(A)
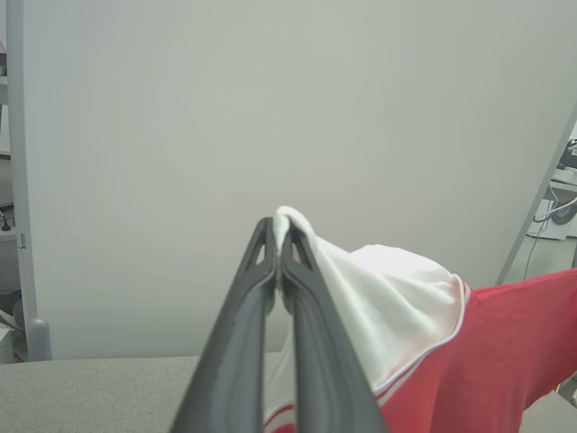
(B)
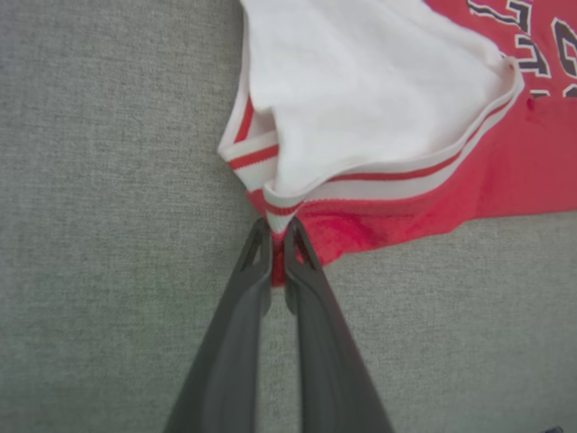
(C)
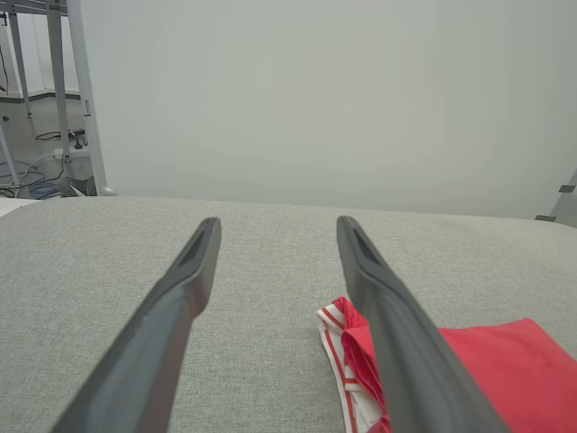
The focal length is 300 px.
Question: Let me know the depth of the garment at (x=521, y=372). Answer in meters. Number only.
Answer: 0.240

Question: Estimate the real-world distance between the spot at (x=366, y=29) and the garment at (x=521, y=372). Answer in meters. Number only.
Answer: 0.600

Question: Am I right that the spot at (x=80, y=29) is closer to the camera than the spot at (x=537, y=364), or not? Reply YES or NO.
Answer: NO.

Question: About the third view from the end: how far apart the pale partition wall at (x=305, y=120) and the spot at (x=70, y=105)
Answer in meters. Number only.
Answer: 0.446

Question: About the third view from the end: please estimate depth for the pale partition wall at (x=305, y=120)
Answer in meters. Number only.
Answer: 0.601

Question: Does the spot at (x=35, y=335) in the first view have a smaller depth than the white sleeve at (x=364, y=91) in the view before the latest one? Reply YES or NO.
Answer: NO.

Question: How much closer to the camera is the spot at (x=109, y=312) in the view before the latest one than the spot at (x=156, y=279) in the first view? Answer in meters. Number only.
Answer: 0.558

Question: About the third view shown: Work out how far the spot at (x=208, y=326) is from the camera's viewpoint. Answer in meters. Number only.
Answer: 0.265

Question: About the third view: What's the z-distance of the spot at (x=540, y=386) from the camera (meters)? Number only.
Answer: 0.230

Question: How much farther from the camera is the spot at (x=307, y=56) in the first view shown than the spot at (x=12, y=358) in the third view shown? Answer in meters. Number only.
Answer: 0.347

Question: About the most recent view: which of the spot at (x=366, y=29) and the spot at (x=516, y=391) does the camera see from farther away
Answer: spot at (x=366, y=29)

